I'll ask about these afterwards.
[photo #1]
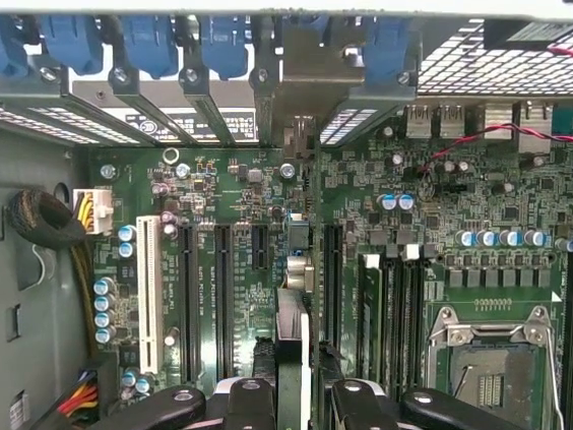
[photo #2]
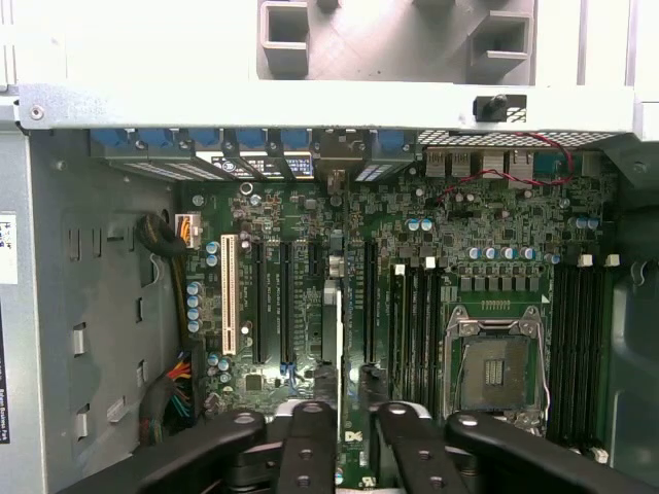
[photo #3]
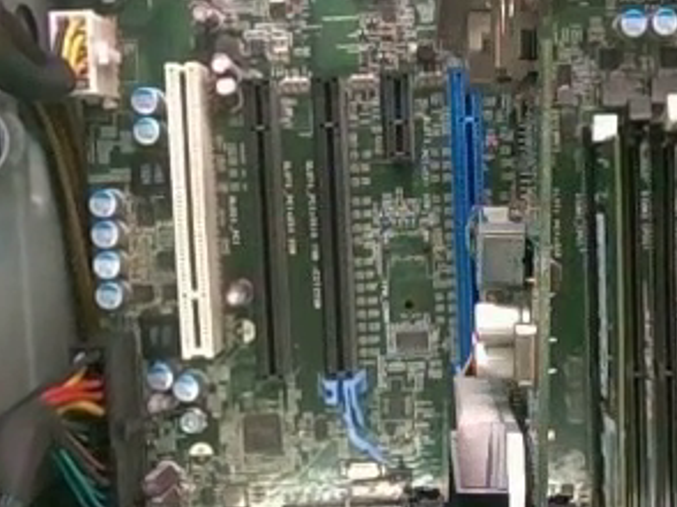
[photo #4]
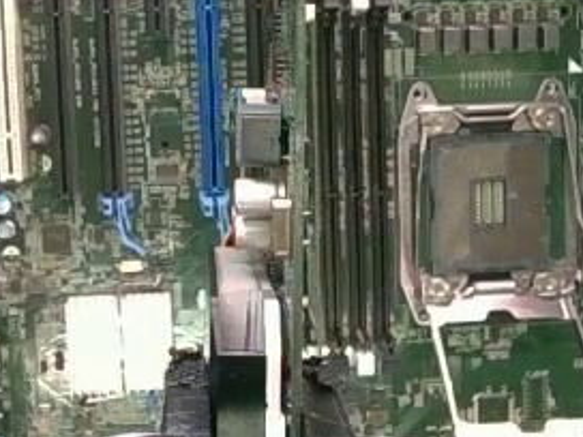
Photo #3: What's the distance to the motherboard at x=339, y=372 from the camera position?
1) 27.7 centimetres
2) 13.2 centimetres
1
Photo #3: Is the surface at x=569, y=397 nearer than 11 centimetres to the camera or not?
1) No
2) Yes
1
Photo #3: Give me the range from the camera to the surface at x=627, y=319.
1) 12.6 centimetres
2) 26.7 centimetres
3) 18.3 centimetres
2
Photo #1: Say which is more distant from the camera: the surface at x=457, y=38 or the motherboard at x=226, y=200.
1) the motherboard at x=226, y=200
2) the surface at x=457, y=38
1
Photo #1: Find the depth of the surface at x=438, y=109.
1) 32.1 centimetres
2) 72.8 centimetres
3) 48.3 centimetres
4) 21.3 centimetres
4
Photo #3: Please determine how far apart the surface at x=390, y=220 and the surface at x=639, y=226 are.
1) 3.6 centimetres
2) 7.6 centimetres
2
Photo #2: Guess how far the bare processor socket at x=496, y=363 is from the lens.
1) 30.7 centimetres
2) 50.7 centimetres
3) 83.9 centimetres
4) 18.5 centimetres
1
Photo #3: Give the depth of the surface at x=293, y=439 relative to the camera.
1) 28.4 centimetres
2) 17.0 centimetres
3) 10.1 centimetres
1
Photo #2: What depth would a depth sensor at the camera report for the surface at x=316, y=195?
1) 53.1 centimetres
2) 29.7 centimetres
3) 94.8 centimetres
2
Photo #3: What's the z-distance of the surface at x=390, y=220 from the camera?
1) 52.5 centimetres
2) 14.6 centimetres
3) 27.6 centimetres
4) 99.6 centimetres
3
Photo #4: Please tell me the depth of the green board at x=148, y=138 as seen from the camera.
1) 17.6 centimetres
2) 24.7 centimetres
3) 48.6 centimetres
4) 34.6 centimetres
4
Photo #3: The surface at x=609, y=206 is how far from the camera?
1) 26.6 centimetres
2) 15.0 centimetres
1
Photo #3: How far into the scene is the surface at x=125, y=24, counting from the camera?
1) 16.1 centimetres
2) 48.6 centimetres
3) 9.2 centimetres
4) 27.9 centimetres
4
